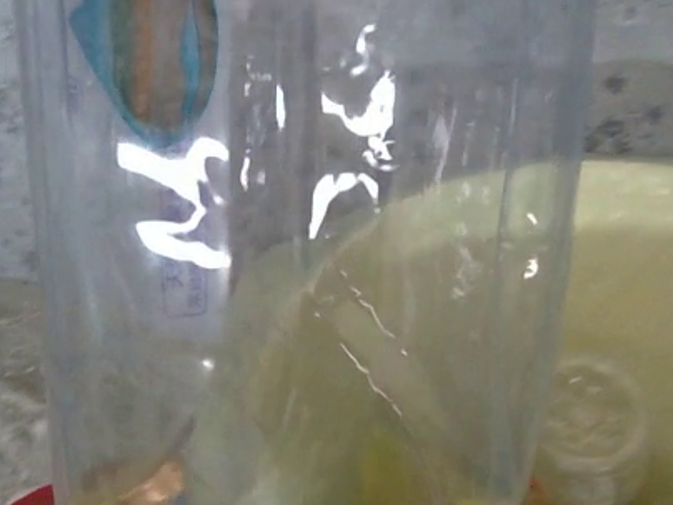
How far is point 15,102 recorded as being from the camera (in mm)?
528

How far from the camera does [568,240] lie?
0.331m

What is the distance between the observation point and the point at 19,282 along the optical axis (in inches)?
28.09

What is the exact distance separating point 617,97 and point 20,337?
0.584m

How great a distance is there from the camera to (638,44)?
1.255ft

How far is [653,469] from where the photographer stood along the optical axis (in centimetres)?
39.7

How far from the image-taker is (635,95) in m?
0.403

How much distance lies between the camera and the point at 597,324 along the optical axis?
0.359 meters

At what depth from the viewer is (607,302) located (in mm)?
349

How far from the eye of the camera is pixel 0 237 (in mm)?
669

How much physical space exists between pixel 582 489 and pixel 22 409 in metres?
0.495

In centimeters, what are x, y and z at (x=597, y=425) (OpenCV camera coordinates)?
(12.8, 8.6, 32.8)

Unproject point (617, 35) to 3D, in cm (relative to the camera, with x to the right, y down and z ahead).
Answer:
(15.4, -11.9, 38.2)

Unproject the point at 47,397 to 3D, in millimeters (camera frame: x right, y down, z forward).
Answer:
(-278, 139, 596)

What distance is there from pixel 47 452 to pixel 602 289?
0.474 meters
